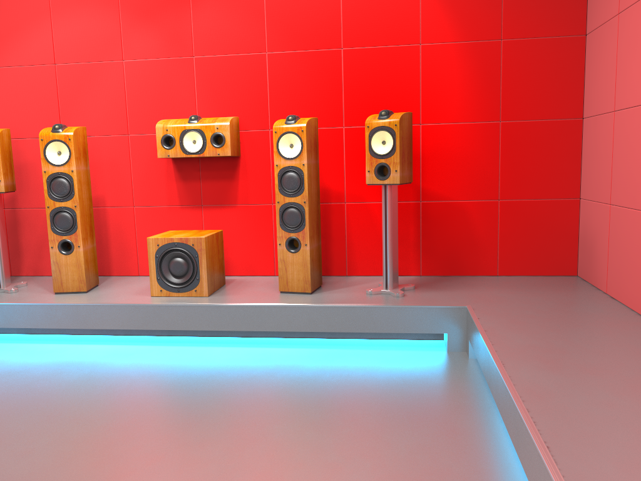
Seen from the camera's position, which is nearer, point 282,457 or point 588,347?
point 282,457

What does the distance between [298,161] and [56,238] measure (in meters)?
1.59

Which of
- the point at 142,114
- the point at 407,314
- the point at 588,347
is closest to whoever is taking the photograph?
the point at 588,347

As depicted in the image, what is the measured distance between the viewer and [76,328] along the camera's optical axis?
10.6 ft

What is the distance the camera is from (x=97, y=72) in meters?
3.83

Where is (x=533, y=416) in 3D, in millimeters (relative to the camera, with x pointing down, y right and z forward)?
(526, 635, 1658)

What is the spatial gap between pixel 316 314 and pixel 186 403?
2.93 ft

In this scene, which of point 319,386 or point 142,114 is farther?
point 142,114

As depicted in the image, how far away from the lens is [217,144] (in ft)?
11.7

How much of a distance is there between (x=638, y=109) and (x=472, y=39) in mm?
1178

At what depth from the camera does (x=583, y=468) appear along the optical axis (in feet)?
4.51

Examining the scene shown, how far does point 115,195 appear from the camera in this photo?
155 inches

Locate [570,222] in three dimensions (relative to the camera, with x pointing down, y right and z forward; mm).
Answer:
(-114, 1603, 3558)

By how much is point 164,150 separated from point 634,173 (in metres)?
2.72

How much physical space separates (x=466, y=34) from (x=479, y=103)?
1.44 ft

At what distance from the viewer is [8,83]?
392 centimetres

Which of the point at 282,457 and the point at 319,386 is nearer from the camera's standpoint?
the point at 282,457

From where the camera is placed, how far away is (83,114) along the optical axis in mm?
3882

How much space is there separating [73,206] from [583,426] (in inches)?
118

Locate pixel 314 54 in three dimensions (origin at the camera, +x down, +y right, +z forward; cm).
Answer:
(-121, -4, 362)

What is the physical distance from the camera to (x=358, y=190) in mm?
3705

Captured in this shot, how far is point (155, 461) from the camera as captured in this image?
6.36 ft

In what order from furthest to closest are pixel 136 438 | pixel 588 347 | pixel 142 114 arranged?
pixel 142 114, pixel 588 347, pixel 136 438
